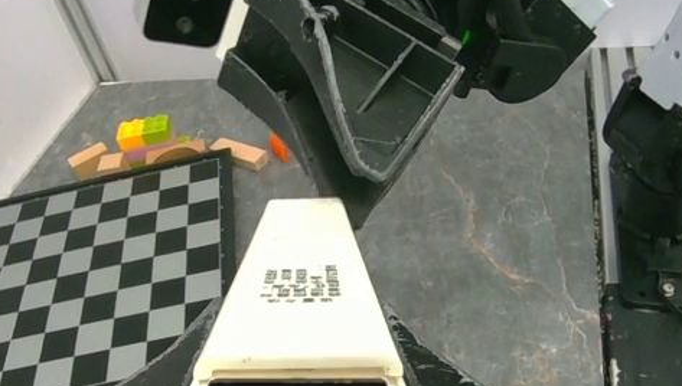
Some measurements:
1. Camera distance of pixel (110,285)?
616 millimetres.
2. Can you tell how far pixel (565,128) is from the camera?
720 millimetres.
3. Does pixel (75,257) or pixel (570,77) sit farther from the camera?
Pixel (570,77).
